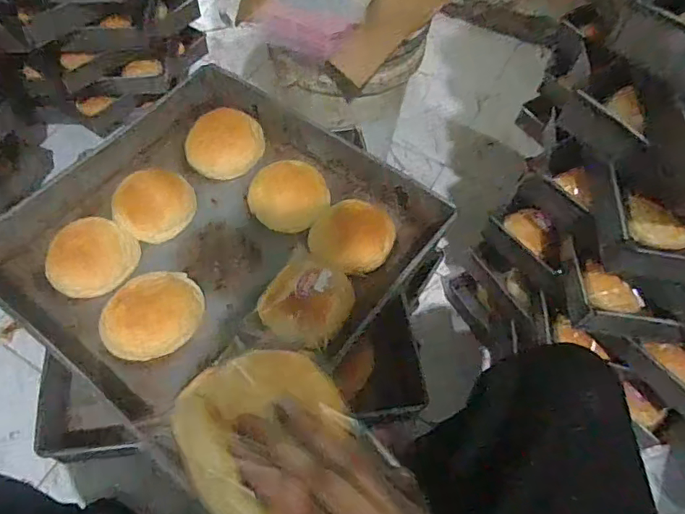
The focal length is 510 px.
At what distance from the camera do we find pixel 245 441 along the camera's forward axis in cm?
27.4

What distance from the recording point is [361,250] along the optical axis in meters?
0.60

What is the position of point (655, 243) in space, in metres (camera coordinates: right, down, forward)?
(0.380, -0.018, 0.658)

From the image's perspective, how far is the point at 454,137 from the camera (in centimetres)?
126.9

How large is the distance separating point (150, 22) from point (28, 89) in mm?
299

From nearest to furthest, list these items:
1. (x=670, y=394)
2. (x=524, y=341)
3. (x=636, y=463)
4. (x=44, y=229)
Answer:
(x=636, y=463) → (x=44, y=229) → (x=670, y=394) → (x=524, y=341)

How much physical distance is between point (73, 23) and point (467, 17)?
1062mm

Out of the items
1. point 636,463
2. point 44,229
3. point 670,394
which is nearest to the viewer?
point 636,463

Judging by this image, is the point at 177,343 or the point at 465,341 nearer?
the point at 177,343

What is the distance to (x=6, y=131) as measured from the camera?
973 millimetres

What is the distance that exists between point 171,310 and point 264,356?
259 mm

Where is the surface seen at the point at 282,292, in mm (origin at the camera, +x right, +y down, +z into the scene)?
(-66, 37, 538)

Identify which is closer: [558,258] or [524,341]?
[558,258]

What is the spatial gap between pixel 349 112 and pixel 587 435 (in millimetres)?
705

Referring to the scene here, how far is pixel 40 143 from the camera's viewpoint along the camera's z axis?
3.535ft

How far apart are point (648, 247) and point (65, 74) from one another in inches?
44.10

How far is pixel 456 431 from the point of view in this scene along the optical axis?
554 mm

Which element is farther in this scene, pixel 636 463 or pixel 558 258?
pixel 558 258

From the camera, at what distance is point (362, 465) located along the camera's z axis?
0.28 m

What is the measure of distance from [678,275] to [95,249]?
0.70 meters

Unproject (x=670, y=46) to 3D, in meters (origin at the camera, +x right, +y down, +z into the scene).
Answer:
(0.324, -0.210, 0.529)

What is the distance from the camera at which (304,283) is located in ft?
1.76

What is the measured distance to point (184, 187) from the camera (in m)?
0.62
